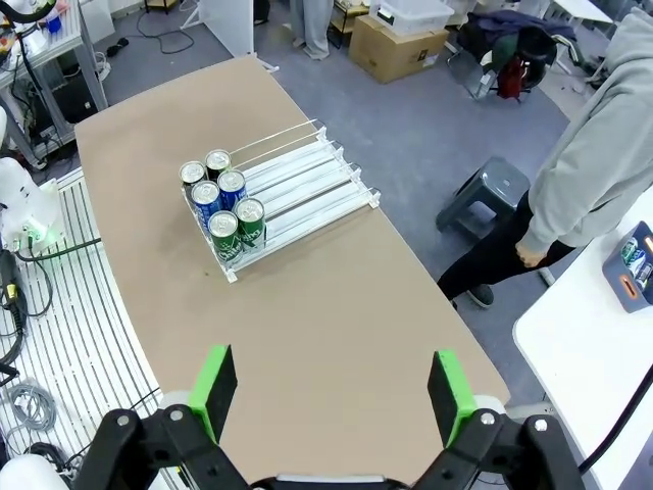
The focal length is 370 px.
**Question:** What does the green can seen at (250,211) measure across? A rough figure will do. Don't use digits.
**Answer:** Forty-nine millimetres.

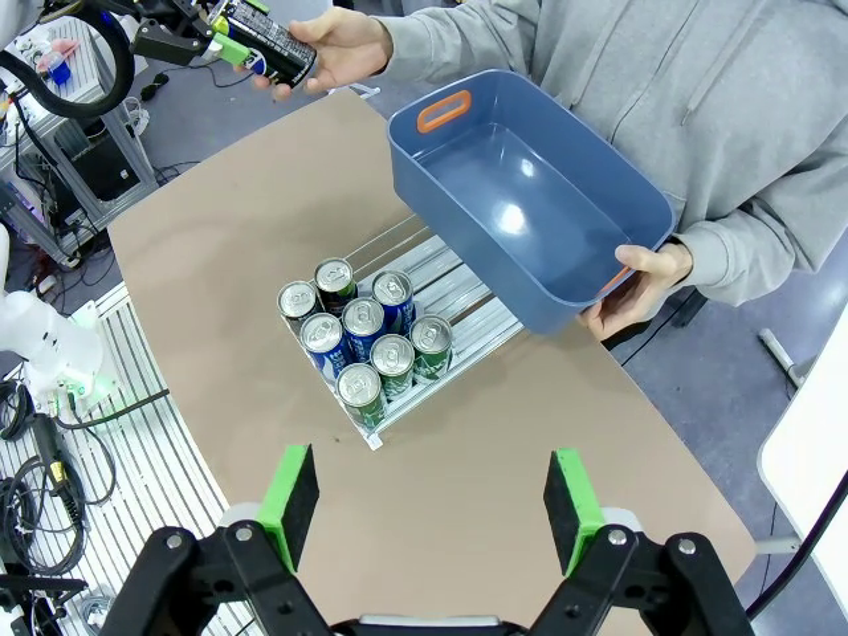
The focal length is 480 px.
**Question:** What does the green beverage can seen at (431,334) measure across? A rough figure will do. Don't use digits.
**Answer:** Forty-two millimetres.

